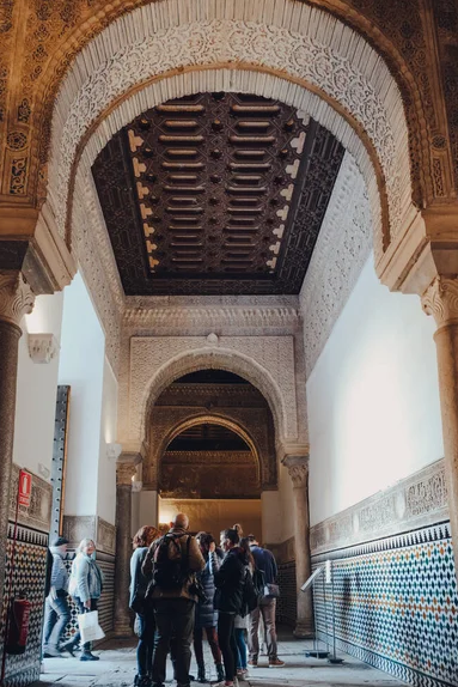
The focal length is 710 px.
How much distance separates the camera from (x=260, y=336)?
10446 mm

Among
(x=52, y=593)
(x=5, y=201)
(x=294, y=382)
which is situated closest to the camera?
(x=5, y=201)

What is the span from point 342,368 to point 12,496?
4.05 meters

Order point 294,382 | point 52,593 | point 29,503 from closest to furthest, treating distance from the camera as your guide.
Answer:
1. point 29,503
2. point 52,593
3. point 294,382

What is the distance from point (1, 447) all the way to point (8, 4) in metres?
2.73

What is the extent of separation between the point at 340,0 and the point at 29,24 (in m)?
1.93

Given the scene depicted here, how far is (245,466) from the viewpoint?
1860 centimetres

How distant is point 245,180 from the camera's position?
7.77m

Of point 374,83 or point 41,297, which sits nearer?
point 374,83

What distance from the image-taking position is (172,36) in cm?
478

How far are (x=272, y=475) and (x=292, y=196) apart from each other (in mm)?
7117

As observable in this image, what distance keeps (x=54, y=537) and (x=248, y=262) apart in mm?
4318

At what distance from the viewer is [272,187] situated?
7.88 metres

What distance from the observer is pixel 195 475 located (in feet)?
60.5

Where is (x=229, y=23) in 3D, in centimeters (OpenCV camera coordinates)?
(0, -211, 473)

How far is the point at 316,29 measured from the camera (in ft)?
15.1

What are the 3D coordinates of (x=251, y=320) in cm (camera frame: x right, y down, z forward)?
(33, -34, 1045)

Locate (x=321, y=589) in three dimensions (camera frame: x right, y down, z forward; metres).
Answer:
(1.15, 3.07, 8.92)

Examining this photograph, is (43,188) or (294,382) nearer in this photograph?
(43,188)

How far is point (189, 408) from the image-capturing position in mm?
14797

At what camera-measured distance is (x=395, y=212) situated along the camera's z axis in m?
4.55

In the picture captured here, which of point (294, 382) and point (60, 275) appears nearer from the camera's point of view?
point (60, 275)

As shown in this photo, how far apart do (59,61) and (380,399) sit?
3609 mm
